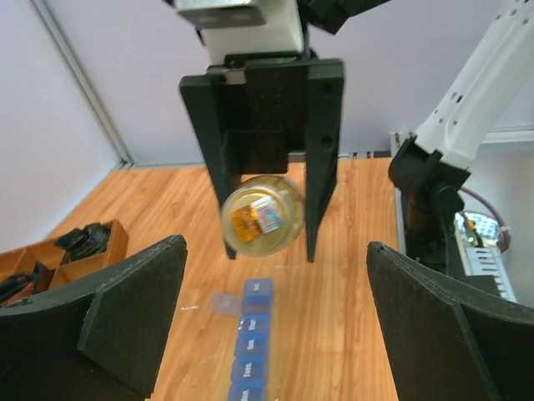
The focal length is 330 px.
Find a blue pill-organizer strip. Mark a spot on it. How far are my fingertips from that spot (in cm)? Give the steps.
Where the fingertips would meet: at (270, 244), depth ~ 14.9 cm
Blue pill-organizer strip: at (251, 363), depth ~ 37.2 cm
Forward = object depth - fingertip depth = 37.2 - 14.9 = 22.3 cm
Right of the fingertips ~ -2.3 cm
Down from the fingertips ~ 16.5 cm
Distance = sqrt(forward**2 + right**2 + down**2) = sqrt(22.3**2 + (-2.3)**2 + 16.5**2) = 27.8 cm
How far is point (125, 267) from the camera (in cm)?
10.3
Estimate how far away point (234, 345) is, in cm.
41.9
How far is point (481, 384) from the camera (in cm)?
6.6
